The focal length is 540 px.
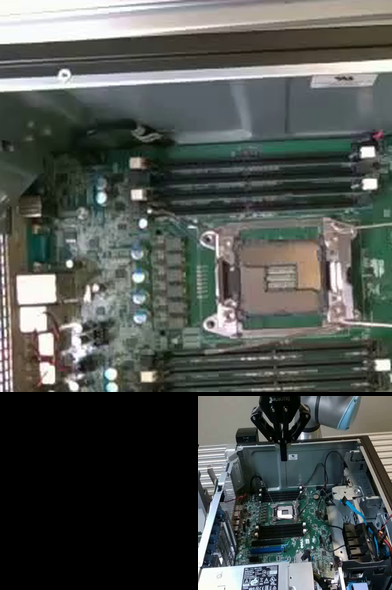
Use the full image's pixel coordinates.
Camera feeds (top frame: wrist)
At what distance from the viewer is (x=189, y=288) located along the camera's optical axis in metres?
0.362

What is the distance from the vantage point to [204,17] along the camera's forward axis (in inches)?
15.48

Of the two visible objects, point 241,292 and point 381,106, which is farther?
point 241,292

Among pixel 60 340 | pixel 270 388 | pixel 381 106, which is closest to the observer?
pixel 381 106

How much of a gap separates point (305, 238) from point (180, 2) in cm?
18.8

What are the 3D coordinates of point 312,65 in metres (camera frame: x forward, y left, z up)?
(0.212, -0.046, 0.051)

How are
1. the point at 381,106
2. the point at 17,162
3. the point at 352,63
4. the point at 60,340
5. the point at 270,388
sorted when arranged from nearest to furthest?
1. the point at 352,63
2. the point at 381,106
3. the point at 17,162
4. the point at 270,388
5. the point at 60,340

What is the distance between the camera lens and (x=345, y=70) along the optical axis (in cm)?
21.3

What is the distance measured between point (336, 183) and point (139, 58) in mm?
178

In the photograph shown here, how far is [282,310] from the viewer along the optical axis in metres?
0.348

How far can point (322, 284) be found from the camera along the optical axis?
34.6cm

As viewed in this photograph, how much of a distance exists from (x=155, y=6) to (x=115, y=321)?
22.0 cm

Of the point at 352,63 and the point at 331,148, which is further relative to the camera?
the point at 331,148

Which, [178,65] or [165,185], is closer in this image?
[178,65]

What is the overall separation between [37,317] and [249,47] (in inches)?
8.66

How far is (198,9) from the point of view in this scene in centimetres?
39.5

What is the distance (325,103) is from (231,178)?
0.318 feet

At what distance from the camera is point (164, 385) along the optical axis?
1.148 feet

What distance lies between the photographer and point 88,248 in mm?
377

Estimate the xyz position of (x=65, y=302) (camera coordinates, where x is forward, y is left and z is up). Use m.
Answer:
(0.370, 0.085, -0.071)

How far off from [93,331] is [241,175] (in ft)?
0.465

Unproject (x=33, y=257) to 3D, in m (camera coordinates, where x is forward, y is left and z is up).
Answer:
(0.369, 0.104, -0.041)

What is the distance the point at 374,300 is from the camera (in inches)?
13.44
